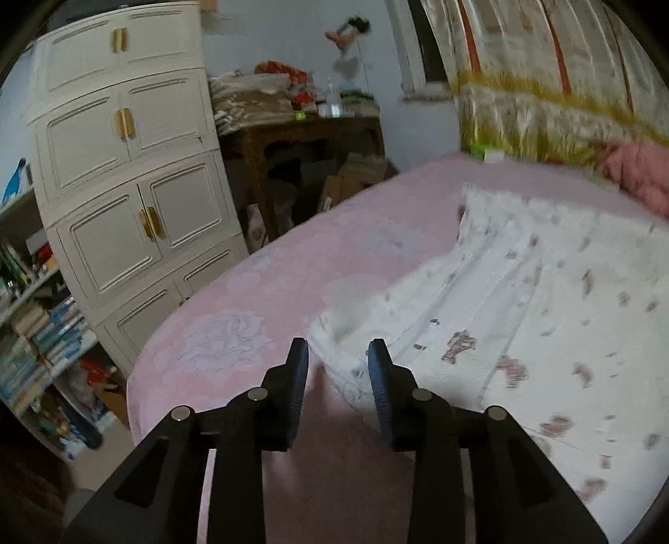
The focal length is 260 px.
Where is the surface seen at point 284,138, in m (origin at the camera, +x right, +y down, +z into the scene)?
(-0.179, -0.516, 0.826)

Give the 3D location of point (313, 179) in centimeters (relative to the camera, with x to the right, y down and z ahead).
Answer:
(-10.2, -52.4, 126.9)

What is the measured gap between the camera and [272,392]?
2.69 inches

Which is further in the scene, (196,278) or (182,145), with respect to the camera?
(196,278)

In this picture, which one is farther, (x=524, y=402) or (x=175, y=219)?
(x=175, y=219)

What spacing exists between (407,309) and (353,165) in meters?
1.094

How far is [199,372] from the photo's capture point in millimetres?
159

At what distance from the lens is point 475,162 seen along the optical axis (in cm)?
79.4

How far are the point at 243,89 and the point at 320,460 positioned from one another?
994 mm

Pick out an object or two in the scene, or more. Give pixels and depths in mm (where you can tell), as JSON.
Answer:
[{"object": "pale blue wall", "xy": [272, 37]}, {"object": "pink bed", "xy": [259, 301], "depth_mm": 217}]

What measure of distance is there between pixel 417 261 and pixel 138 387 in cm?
27.7

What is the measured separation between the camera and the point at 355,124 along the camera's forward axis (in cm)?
109.5

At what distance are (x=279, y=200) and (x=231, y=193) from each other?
0.979ft

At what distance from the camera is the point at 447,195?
0.433m

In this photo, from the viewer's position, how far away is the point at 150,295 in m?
0.665

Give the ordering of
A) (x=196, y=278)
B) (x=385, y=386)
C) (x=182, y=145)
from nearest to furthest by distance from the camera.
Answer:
(x=385, y=386), (x=182, y=145), (x=196, y=278)

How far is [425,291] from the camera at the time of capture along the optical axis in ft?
0.482

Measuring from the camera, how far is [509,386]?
85mm
